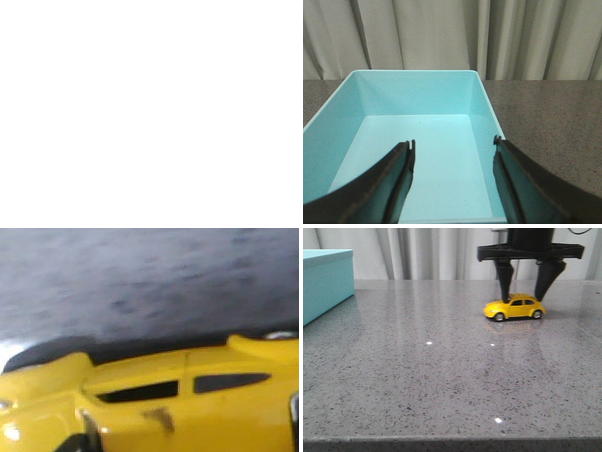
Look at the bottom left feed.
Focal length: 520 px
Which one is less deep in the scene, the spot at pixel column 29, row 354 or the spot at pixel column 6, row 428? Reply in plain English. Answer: The spot at pixel column 6, row 428 is closer to the camera.
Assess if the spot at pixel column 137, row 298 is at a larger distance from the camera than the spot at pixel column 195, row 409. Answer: Yes
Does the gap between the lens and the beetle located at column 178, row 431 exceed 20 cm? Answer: No
